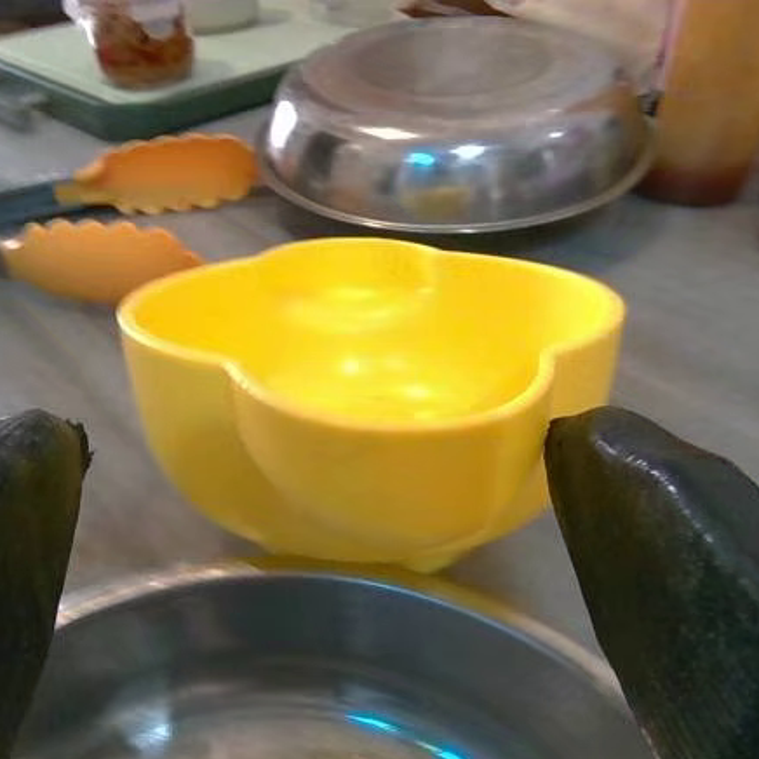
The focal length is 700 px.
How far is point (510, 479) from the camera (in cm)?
10.9
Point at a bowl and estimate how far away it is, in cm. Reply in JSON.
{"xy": [432, 122], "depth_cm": 27.2}
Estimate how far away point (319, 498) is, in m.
0.120
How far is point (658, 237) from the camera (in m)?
0.293
